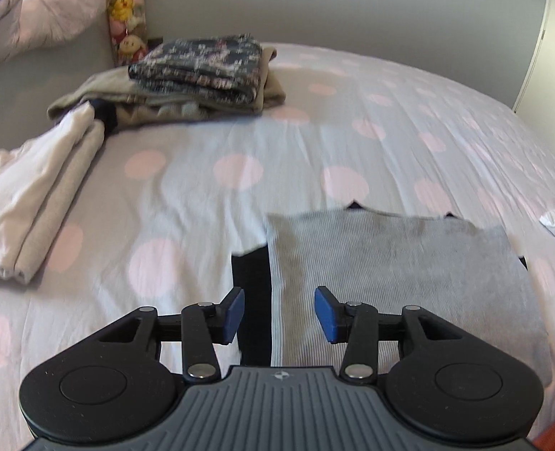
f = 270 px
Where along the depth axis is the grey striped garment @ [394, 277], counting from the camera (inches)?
approx. 10.8 in
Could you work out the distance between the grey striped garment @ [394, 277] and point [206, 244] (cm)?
approx. 21.3 cm
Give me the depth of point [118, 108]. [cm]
approx. 40.1 cm
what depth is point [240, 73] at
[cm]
approx. 42.3 cm
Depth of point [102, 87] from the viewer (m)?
approx. 0.382 m
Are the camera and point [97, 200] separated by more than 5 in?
yes
